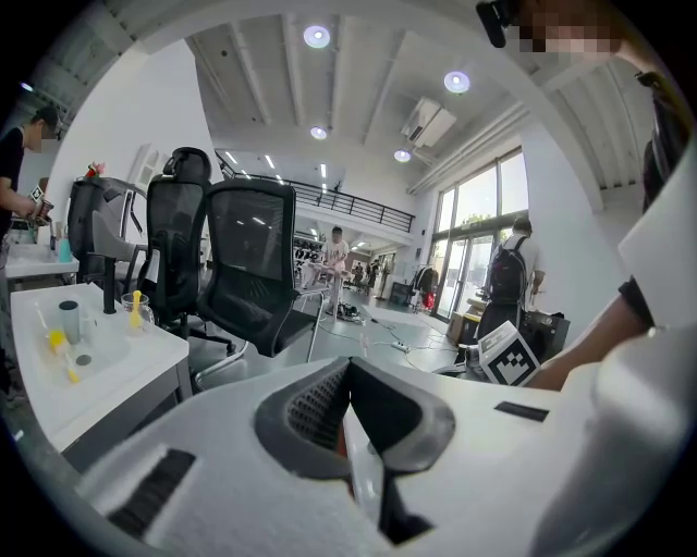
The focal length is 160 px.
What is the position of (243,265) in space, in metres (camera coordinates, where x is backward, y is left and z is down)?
(-0.602, 0.426, -0.042)

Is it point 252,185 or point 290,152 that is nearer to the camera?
point 252,185

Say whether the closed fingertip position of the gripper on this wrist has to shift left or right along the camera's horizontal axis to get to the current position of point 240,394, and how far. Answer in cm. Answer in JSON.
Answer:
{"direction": "left", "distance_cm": 5.8}

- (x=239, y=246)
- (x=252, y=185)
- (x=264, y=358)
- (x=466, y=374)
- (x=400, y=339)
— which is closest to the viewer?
(x=466, y=374)

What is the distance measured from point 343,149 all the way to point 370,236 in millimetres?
3615

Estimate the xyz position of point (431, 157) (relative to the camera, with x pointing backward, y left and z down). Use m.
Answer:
(-4.526, -2.830, -4.068)

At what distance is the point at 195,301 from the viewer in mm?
610

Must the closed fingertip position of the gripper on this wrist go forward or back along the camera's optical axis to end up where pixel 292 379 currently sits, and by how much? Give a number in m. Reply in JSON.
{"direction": "back", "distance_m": 0.038}

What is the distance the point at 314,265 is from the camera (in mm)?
2071

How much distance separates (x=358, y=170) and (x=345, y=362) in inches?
274.61

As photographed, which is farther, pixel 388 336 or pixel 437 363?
pixel 388 336

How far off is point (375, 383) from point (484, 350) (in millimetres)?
215

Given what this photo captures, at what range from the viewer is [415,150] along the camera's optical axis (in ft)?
14.602

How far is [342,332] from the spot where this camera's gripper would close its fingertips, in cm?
200.1

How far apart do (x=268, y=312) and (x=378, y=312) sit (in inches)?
124.95

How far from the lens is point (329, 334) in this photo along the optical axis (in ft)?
6.015

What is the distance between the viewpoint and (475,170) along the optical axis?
140.32 inches

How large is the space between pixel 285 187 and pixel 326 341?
155.0 centimetres

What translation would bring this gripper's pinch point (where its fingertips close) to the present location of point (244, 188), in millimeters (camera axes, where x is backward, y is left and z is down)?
(-332, 342, -336)

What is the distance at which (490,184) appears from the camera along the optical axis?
3105 mm

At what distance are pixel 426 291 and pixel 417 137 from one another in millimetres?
4600

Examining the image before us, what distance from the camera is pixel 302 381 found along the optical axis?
71 millimetres

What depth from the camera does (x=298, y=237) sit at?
237.11 inches

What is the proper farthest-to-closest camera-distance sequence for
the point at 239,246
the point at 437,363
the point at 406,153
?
1. the point at 406,153
2. the point at 437,363
3. the point at 239,246

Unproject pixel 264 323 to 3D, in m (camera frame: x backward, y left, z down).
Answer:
(-0.566, 0.316, 0.178)

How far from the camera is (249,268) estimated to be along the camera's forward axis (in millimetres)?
594

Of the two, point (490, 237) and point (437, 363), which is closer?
point (437, 363)
